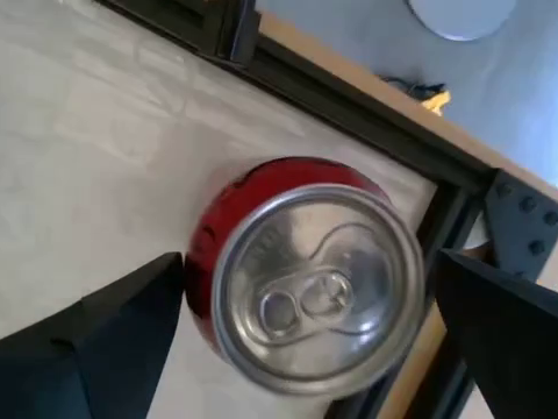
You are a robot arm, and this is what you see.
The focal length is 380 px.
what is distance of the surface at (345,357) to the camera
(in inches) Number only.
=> 3.9
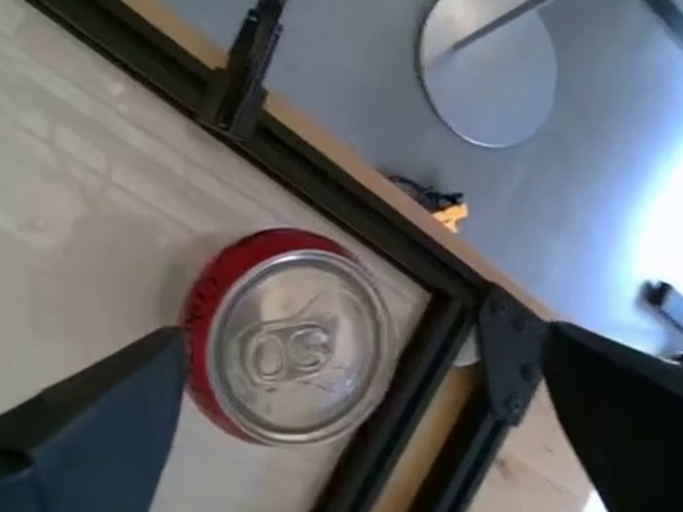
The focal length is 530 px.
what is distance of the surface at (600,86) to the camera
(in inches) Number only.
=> 63.7
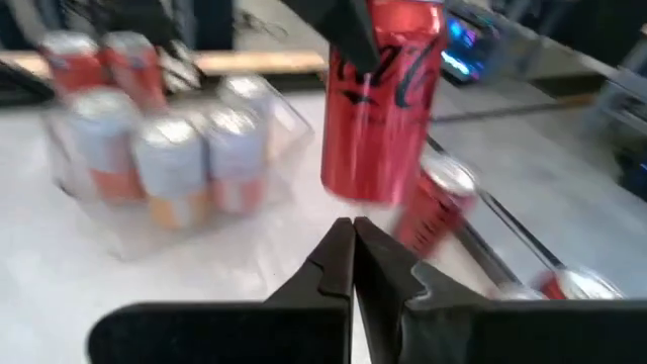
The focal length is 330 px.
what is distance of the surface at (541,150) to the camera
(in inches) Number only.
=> 91.7
